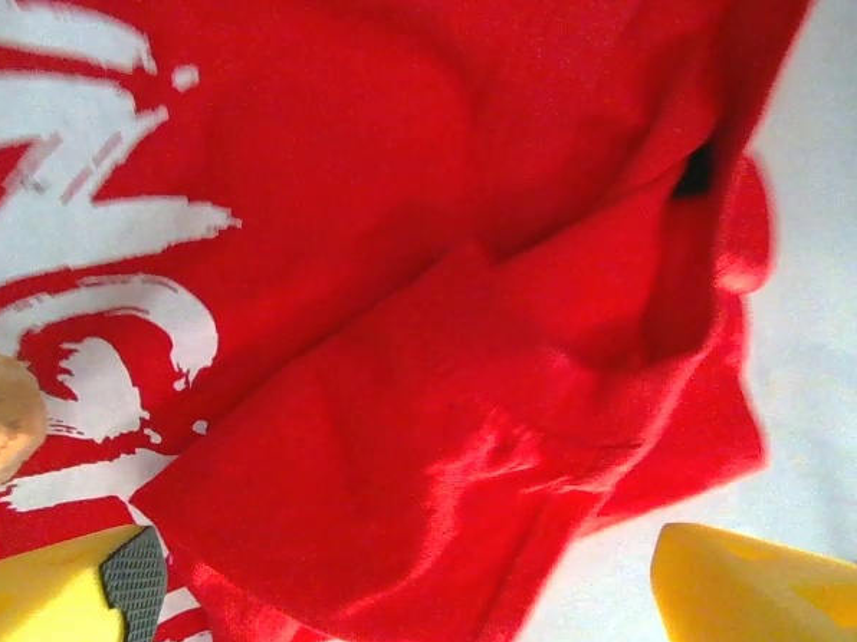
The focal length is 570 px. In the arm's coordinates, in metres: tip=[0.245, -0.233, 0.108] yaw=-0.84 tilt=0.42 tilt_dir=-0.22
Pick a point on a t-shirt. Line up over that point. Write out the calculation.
T-shirt: pixel (365, 286)
Going straight down, the gripper lands at: (333, 441)
Error right in the picture ≈ 0.016 m
Error up in the picture ≈ 0.037 m
Picture right, in the arm's axes = (cos(yaw), sin(yaw)) = (cos(-0.84), sin(-0.84)) = (0.667, -0.745)
Picture up, in the arm's axes = (-sin(yaw), cos(yaw)) = (0.745, 0.667)
Move = error right × picture right + error up × picture up = 0.016 × (0.667, -0.745) + 0.037 × (0.745, 0.667) = (0.038, 0.013) m
Target = tip + move = (0.245, -0.233) + (0.038, 0.013) = (0.283, -0.220) m
Length of the move = √(0.038² + 0.013²) = 0.040 m
Lined up to begin with (within 0.02 m)? 0.040 ≥ 0.02, so no
